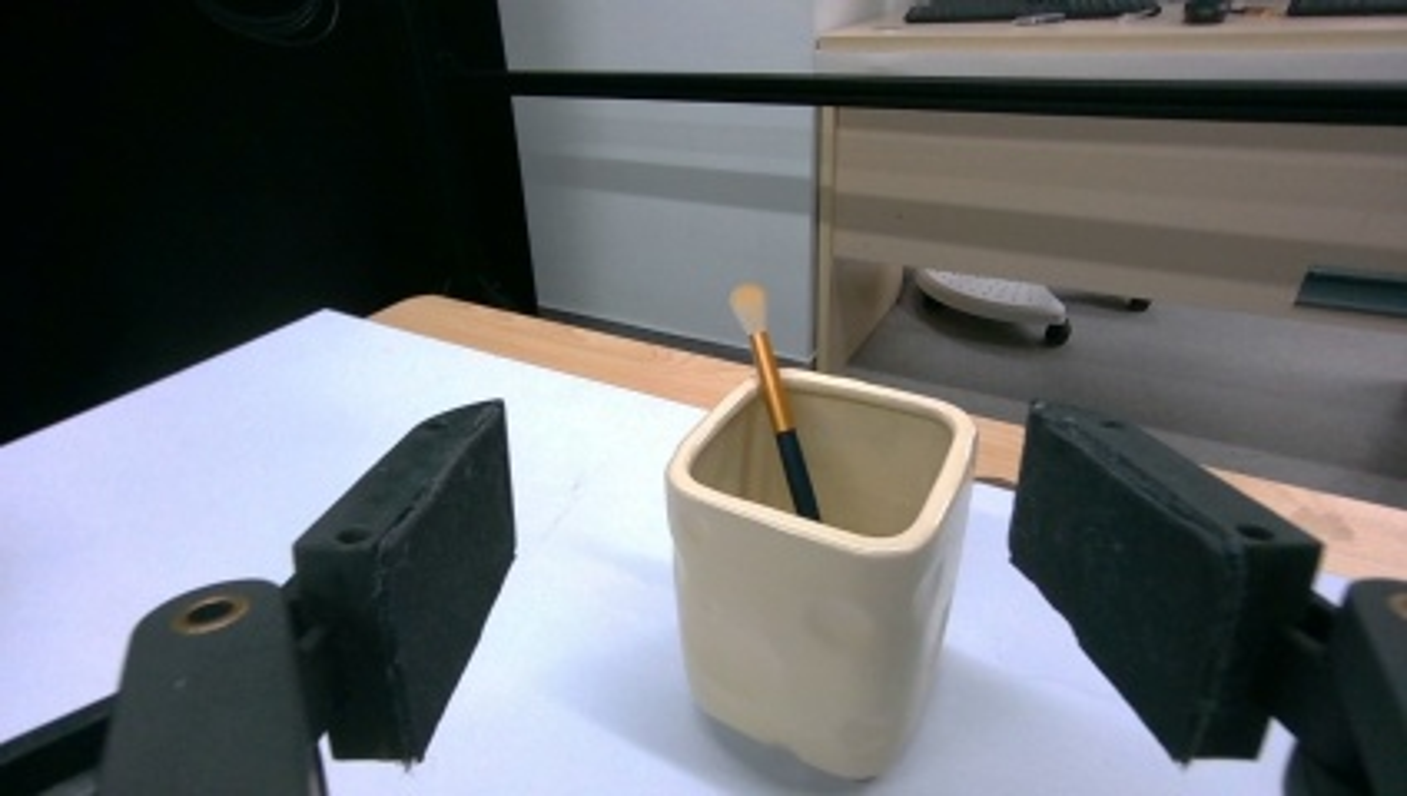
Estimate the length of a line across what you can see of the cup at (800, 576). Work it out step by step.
Real size ≈ 12.5 cm
Edge pixels: (767, 743), (840, 379)
Size in pixels = √((840 - 767)² + (743 - 379)²) = 371 px
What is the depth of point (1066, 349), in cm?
180.2
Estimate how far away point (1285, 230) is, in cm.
108.4
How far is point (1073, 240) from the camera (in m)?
1.248
